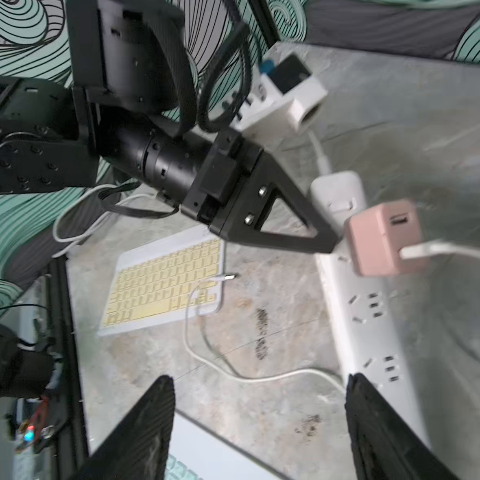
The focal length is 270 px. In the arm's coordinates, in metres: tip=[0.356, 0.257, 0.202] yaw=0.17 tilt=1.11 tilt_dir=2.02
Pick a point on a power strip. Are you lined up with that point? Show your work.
Power strip: pixel (368, 345)
Where the gripper would land if lowered straight down: (368, 411)
Error right in the image ≈ 0.022 m
Error up in the image ≈ 0.037 m
Image right, in the arm's axes = (cos(yaw), sin(yaw)) = (cos(0.17), sin(0.17)) = (0.986, 0.169)
Image up, in the arm's axes = (-sin(yaw), cos(yaw)) = (-0.169, 0.986)
Move = error right × image right + error up × image up = 0.022 × (0.986, 0.169) + 0.037 × (-0.169, 0.986) = (0.015, 0.040) m
Target = tip + move = (0.356, 0.257) + (0.015, 0.040) = (0.371, 0.297) m
Distance to move = √(0.015² + 0.040²) = 0.043 m
Lined up (within 0.02 m)? 0.043 ≥ 0.02, so no
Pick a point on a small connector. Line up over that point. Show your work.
Small connector: pixel (384, 228)
Where the gripper would land if lowered straight down: (368, 411)
Error right in the image ≈ 0.053 m
Error up in the image ≈ 0.090 m
Image right, in the arm's axes = (cos(yaw), sin(yaw)) = (cos(0.17), sin(0.17)) = (0.986, 0.169)
Image up, in the arm's axes = (-sin(yaw), cos(yaw)) = (-0.169, 0.986)
Move = error right × image right + error up × image up = 0.053 × (0.986, 0.169) + 0.090 × (-0.169, 0.986) = (0.037, 0.098) m
Target = tip + move = (0.356, 0.257) + (0.037, 0.098) = (0.393, 0.355) m
Distance to move = √(0.037² + 0.098²) = 0.105 m
Already lined up (within 0.02 m)? 0.105 ≥ 0.02, so no
